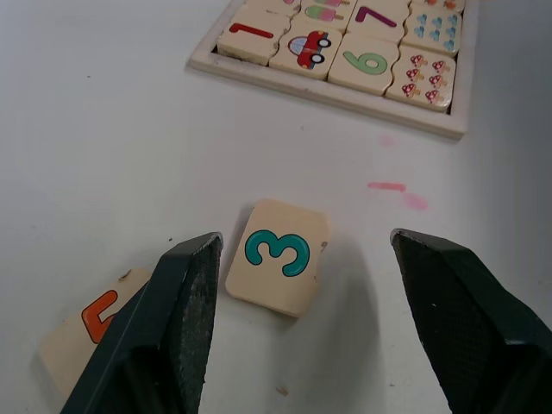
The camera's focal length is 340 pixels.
Input: is the spot at pixel <412, 136> closer than 200 mm to the camera
Output: yes
Input: what is distance between the spot at pixel <189, 225> and the spot at pixel <293, 372>
Give it in mm. Leave out the unit.
Output: 58
Input: What's the camera depth reading for the spot at pixel <189, 225> (mm)? Leave out the unit.
Output: 118
Input: Depth order question: does the spot at pixel <293, 109> come after the spot at pixel <387, 302> going away from the camera?
Output: yes
Input: closer to camera: the spot at pixel <158, 236> or the spot at pixel <323, 104>?
Output: spot at pixel <158, 236>
Input: For this image, determine the depth of the spot at pixel <293, 372>. Give it in mm. Leave out the unit.
Output: 97
